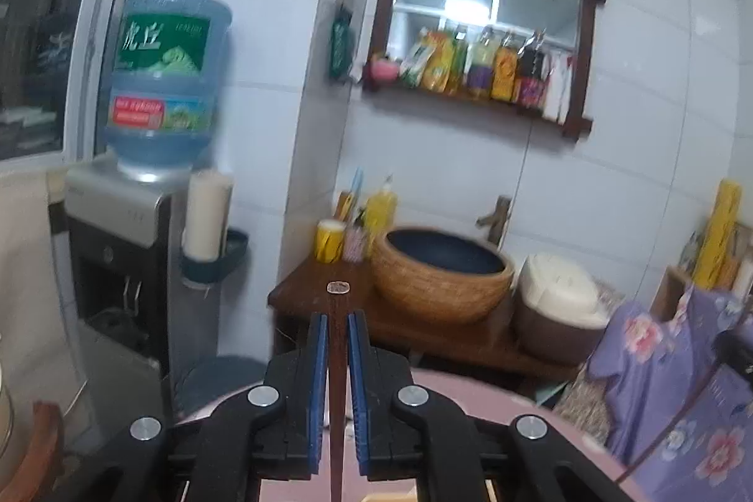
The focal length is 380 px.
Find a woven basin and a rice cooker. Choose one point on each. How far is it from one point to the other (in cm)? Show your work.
Woven basin: pixel (446, 278), depth ≈ 81.8 cm
Rice cooker: pixel (560, 311), depth ≈ 70.7 cm
Difference in the image plane ≈ 24.8 cm
Depth difference = 81.8 - 70.7 = 11.1 cm
Total distance = √(difference in the image plane² + depth difference²) = √(24.8² + 11.1²) = 27.2 cm
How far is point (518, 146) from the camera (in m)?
1.102
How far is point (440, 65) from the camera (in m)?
1.028
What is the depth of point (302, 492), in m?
0.404
